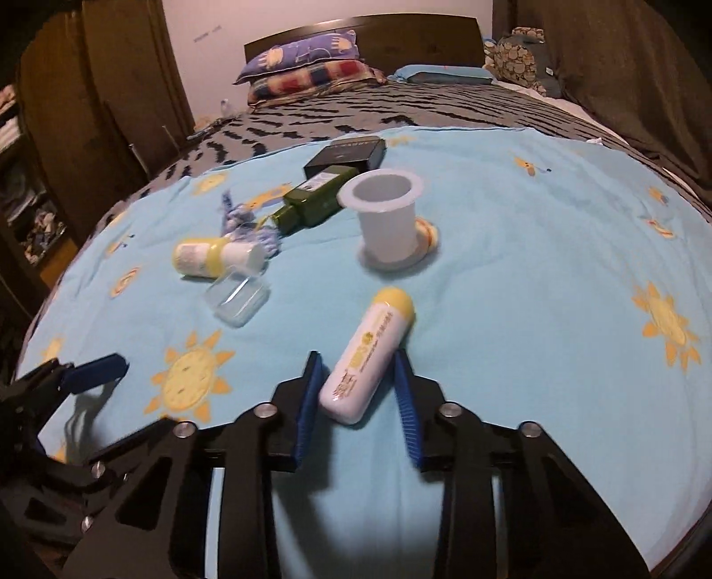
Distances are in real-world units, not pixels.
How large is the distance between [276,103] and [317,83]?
222 mm

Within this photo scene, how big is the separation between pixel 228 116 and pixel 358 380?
1.962 metres

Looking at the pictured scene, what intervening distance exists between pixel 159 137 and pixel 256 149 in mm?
1306

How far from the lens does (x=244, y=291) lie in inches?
6.74

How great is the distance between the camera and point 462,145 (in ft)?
0.933

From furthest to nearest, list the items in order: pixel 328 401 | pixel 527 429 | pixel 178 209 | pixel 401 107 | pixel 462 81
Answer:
1. pixel 462 81
2. pixel 401 107
3. pixel 178 209
4. pixel 328 401
5. pixel 527 429

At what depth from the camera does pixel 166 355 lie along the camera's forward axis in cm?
14.4

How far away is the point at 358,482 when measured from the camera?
0.274ft

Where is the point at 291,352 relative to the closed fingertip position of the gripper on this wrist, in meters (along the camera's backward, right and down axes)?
(-0.002, -0.033, -0.007)

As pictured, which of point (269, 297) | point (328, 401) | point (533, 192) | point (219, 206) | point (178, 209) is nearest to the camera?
point (328, 401)

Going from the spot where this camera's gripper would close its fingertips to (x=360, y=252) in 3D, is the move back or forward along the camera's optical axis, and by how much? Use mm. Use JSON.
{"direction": "forward", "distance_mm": 48}

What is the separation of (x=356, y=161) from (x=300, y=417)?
0.234 m

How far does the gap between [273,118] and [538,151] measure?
0.911m

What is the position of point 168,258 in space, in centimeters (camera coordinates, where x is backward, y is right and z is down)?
(-23.0, -18.9, -3.6)

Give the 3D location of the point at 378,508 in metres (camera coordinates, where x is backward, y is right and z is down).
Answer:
(-0.075, 0.008, 0.076)

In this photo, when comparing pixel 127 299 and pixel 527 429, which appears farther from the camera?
pixel 127 299

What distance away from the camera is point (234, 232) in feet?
0.683

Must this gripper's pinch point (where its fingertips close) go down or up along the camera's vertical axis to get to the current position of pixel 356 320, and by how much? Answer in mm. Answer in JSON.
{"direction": "up", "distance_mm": 23}

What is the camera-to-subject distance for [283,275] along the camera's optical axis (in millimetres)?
175

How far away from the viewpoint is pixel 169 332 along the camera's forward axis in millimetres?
157

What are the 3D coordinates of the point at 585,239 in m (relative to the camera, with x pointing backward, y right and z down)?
(-0.140, 0.163, -0.038)

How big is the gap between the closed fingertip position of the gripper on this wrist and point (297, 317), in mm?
44

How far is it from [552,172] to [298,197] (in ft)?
0.873

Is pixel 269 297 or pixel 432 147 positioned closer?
pixel 269 297

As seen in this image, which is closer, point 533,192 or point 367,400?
point 367,400

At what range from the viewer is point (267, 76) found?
40.02 inches

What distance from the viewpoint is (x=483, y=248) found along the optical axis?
6.12 inches
